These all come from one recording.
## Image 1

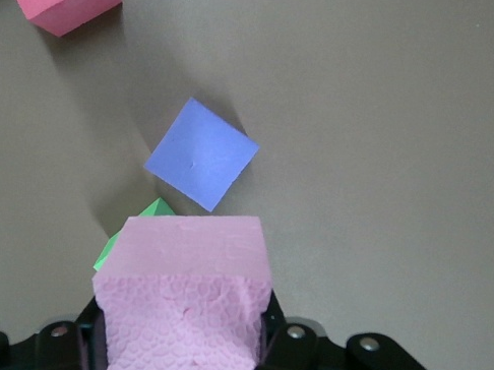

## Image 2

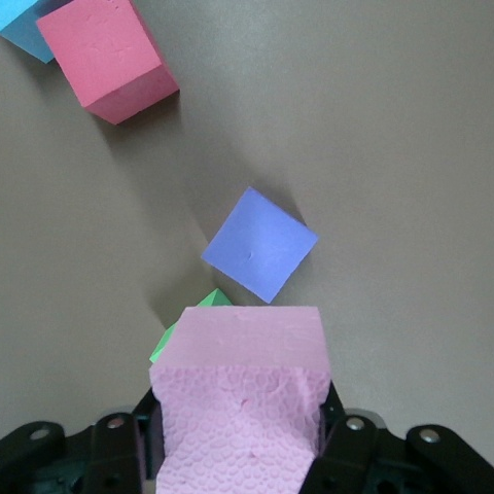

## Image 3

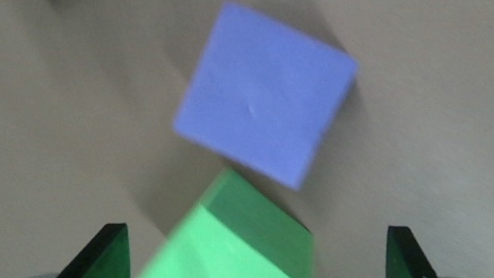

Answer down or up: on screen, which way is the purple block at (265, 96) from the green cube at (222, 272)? Up
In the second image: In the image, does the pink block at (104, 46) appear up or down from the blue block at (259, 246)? Up
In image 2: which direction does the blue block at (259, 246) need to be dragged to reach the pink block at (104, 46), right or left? Left
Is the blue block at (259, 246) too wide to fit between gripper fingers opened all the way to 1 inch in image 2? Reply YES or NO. YES
